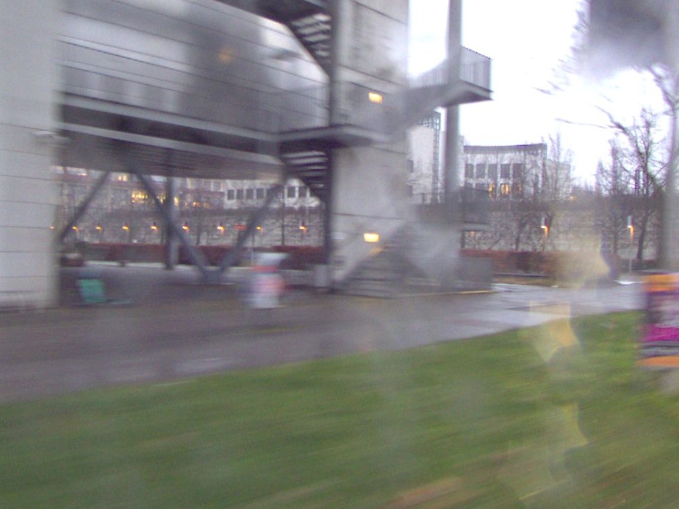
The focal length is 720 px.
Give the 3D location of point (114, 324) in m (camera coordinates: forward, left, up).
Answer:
(11.54, 3.71, -1.11)

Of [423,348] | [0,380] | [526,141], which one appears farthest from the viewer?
[526,141]

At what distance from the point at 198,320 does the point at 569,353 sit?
6262mm

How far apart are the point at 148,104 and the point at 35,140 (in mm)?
3351

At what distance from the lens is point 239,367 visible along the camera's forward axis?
7.56m

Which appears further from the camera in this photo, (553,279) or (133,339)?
(553,279)

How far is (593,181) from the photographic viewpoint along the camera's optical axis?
55153 millimetres

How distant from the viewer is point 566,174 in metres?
63.9

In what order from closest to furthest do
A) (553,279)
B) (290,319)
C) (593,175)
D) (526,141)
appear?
(290,319), (553,279), (593,175), (526,141)

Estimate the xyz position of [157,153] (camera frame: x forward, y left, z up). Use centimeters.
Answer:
(2216, 570, 305)

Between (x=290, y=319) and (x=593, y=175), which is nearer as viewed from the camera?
(x=290, y=319)

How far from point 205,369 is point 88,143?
14.4 metres

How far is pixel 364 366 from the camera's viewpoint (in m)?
7.78

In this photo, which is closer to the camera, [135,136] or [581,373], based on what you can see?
[581,373]

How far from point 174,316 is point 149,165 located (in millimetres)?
13089

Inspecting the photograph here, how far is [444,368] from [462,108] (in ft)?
65.1

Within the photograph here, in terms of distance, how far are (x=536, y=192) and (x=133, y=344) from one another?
54518 mm

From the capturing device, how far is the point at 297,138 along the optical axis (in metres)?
19.7

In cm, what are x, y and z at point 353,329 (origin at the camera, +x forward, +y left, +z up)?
(1216, -22, -121)

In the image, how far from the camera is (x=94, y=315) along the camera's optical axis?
500 inches

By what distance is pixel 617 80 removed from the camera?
1594cm

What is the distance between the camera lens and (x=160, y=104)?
1651cm

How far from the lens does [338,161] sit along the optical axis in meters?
20.8
